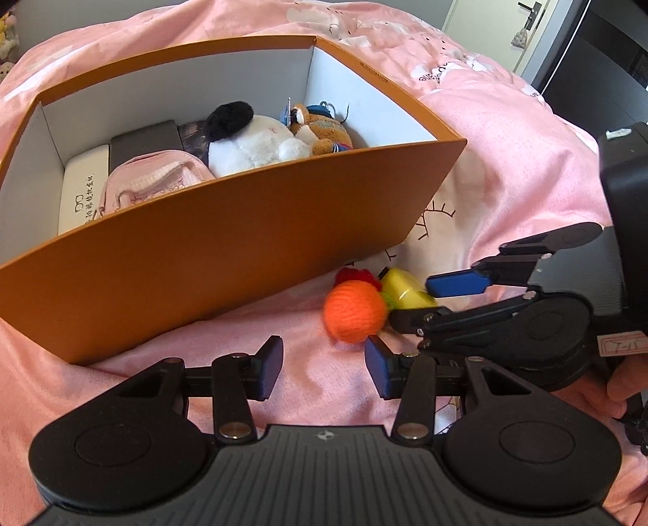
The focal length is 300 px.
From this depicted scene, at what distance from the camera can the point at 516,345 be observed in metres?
0.102

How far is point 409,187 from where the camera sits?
192 mm

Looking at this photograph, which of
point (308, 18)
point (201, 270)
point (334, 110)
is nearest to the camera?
point (201, 270)

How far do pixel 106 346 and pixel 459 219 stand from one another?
1.059ft

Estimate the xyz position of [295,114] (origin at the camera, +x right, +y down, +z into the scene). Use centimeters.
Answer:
(-2.6, -13.6, 23.7)

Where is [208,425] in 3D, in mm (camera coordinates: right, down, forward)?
(-67, 88, 147)

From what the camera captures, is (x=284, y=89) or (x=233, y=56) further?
(x=284, y=89)

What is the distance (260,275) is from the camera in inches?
7.32

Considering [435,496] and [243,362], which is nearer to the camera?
[435,496]

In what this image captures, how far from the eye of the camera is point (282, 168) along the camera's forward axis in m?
0.120

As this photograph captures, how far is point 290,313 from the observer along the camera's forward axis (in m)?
0.214

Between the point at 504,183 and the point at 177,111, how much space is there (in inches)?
13.02

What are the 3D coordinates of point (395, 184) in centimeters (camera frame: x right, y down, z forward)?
(4.4, -5.4, 17.9)

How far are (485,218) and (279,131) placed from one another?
196 millimetres

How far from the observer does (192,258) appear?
0.447 feet

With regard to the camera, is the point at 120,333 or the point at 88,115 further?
the point at 88,115

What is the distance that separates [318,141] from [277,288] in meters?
0.116

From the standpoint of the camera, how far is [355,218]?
19.0 cm

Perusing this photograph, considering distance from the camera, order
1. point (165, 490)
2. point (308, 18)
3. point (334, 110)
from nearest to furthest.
point (165, 490) → point (334, 110) → point (308, 18)

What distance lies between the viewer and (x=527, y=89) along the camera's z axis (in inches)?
26.07

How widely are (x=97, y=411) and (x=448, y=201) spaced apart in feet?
1.066

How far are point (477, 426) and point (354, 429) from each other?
0.029 metres

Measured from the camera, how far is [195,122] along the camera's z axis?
10.77 inches
